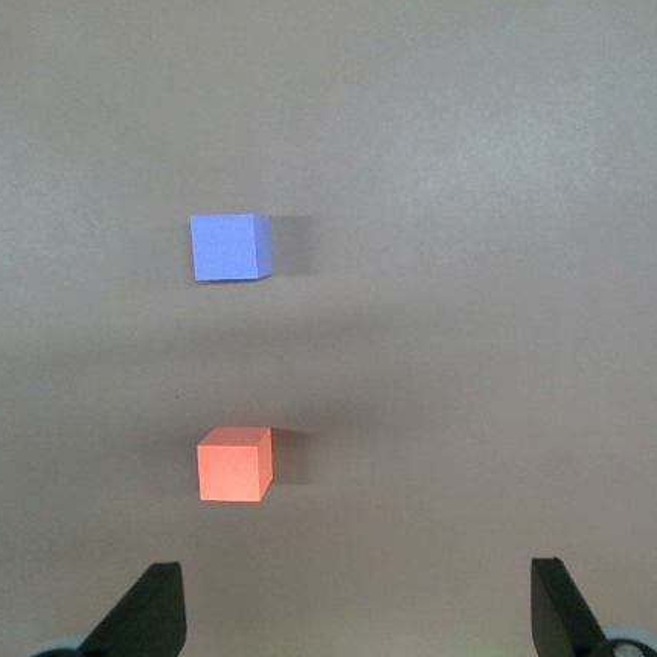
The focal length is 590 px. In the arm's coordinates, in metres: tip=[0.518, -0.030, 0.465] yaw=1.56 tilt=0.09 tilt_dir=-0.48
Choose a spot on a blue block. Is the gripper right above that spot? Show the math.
Blue block: pixel (232, 244)
Where the gripper would land: (401, 323)
Gap right in the picture: about -0.154 m
Gap up in the picture: about 0.083 m
Picture right, in the arm's axes = (cos(yaw), sin(yaw)) = (cos(1.56), sin(1.56)) = (0.011, 1.000)
Picture up, in the arm's axes = (-sin(yaw), cos(yaw)) = (-1.000, 0.011)
Move = gap right * picture right + gap up * picture up = -0.154 * (0.011, 1.000) + 0.083 * (-1.000, 0.011) = (-0.085, -0.153) m
Target = tip + move = (0.518, -0.030) + (-0.085, -0.153) = (0.433, -0.183) m
Distance to move = sqrt((-0.085)^2 + (-0.153)^2) = 0.175 m
Lined up (within 0.02 m)? 0.175 >= 0.02, so no
